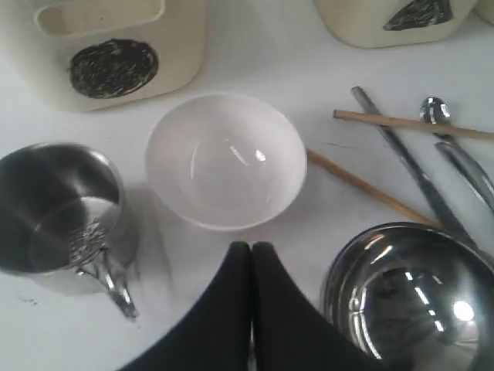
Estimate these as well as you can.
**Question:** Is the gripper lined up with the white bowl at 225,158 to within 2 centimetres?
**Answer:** No

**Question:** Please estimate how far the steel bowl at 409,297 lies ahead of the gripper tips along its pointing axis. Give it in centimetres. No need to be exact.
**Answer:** It's 10 centimetres.

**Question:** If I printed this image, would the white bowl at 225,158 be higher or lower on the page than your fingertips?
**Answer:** In the image, the white bowl at 225,158 appears higher than the fingertips.

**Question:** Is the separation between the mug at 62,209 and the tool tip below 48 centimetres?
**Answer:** Yes

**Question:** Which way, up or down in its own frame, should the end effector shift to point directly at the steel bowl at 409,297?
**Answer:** Move down.

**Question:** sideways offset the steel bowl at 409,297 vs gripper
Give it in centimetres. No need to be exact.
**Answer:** It comes to 10 centimetres right.

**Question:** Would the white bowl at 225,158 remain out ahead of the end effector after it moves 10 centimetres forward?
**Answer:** Yes

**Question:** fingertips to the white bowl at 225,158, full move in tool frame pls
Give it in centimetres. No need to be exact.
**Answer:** Go 2 centimetres left, 4 centimetres down and 21 centimetres forward.

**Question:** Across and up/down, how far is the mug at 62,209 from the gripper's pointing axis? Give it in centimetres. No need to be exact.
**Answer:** The sideways and vertical offset from the gripper's axis to the mug at 62,209 is 14 centimetres left and 6 centimetres down.

